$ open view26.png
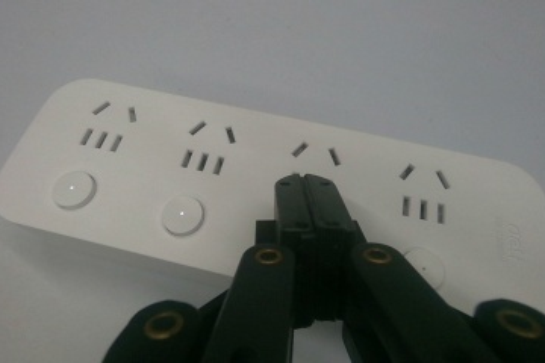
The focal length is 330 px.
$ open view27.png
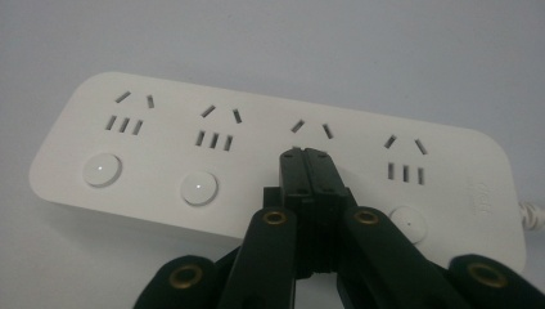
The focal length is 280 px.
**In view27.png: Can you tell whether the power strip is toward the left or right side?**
left

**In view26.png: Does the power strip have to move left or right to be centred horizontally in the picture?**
right

